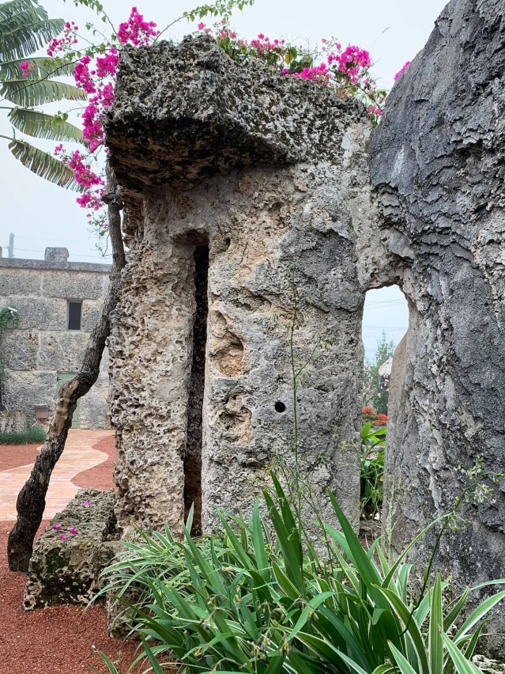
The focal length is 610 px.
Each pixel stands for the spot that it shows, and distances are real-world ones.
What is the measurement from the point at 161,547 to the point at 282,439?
801 mm

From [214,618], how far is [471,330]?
1.43m

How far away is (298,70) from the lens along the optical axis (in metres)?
3.53

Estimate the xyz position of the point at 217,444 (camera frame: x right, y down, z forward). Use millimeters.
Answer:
(-180, 554, 3138)

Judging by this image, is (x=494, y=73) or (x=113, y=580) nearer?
(x=494, y=73)

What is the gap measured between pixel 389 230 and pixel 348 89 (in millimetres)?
1057

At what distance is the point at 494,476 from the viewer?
82.7 inches

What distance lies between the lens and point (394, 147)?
9.65ft

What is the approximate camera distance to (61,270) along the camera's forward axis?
15.5 metres

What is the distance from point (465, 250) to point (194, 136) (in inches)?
55.0

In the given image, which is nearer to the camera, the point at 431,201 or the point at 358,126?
the point at 431,201

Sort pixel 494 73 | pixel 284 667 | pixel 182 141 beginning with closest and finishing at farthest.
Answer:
pixel 284 667
pixel 494 73
pixel 182 141

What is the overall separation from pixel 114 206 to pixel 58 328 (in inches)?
441

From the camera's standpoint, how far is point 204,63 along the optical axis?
2.99 meters

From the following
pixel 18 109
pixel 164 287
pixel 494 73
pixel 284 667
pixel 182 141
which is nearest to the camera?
pixel 284 667

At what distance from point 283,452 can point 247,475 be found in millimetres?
227

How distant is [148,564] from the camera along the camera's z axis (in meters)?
2.71

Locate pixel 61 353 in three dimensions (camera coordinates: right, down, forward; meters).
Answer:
(-4.76, 0.41, 15.17)

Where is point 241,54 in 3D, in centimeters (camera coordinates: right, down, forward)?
(-6, -158, 346)

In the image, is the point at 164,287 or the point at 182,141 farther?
the point at 164,287

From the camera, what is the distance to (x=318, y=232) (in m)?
3.14

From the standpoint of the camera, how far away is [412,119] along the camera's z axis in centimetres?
281

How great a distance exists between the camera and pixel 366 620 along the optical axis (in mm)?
1804
